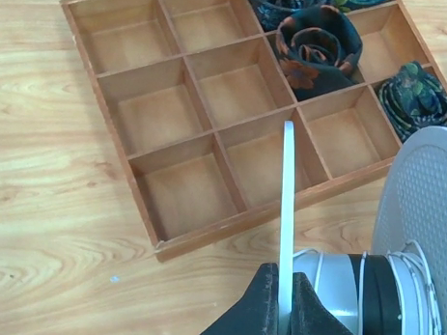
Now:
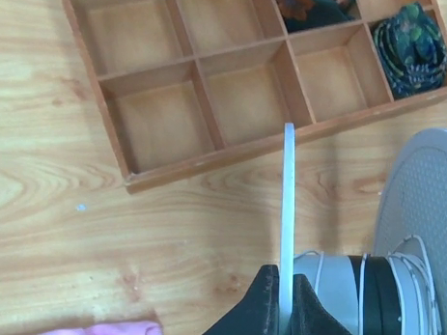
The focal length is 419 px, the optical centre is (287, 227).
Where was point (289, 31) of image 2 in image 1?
[298, 99]
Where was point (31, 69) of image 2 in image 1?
[69, 158]
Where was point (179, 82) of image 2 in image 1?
[201, 155]
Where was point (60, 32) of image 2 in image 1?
[94, 123]
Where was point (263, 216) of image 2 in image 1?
hidden
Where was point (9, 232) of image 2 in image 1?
[48, 307]
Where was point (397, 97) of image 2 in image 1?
hidden
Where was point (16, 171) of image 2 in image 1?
[55, 249]
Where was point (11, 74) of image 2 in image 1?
[51, 163]
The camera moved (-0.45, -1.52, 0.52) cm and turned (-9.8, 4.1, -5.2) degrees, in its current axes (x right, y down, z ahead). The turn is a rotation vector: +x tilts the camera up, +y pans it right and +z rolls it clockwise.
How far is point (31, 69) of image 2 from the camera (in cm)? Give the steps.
Match in image 1: (69, 158)
Lens distortion: small
Without the rotation = (69, 158) rotated by (9.8, -4.1, 5.2) degrees = (28, 54)
Disparity in y = 54 − 69 = -15 px
Pixels from centre = 54 − 227 = -173 px
Depth = (focal length × move down − pixels from centre × move ahead) ÷ disparity = (419 × (-1.52) − (-173) × 0.52) ÷ (-15) = (-636.88 − (-89.96)) ÷ (-15) = -546.92 ÷ (-15) = 36.5 cm
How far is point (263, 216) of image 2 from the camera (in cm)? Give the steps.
Match in image 1: hidden, so can't triangulate
Estimated depth ≈ 40.7 cm
